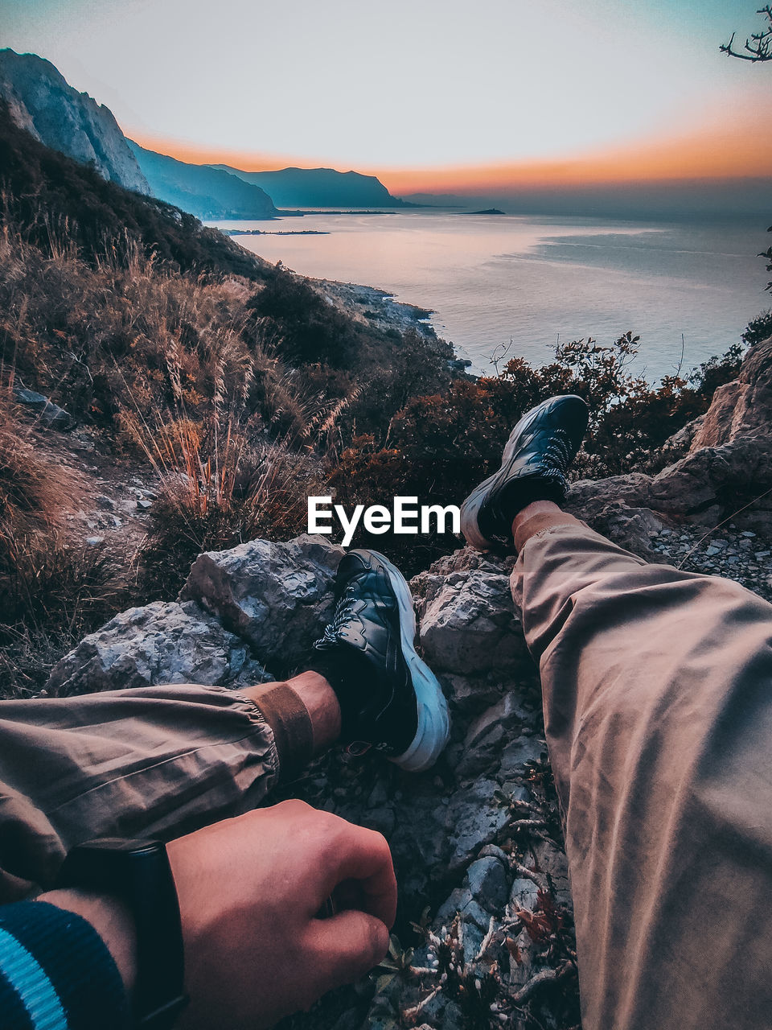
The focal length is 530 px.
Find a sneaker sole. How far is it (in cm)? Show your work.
Position in the image: (422, 685)
Edges: (383, 555), (430, 765)
Span in pixels = sqrt((430 - 383)^2 + (765 - 555)^2) = 215 px
Real span ≈ 26.0 cm
Distance = focal length * real span / span in pixels = 530 * 26.0 / 215 = 64.1 cm
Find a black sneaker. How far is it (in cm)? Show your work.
Position in the image: (382, 665)
Edges: (351, 552), (411, 771)
Span in pixels = sqrt((411 - 351)^2 + (771 - 552)^2) = 227 px
Real span ≈ 28.5 cm
Distance = focal length * real span / span in pixels = 530 * 28.5 / 227 = 66.5 cm
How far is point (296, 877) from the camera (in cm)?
42.1
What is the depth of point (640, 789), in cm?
40.7
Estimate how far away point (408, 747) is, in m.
0.60
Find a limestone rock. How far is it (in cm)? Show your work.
Position in the image: (155, 653)
Edges: (55, 665), (246, 647)
Span in pixels = sqrt((246 - 55)^2 + (665 - 647)^2) = 192 px
Real span ≈ 24.2 cm
Distance = focal length * real span / span in pixels = 530 * 24.2 / 192 = 66.8 cm
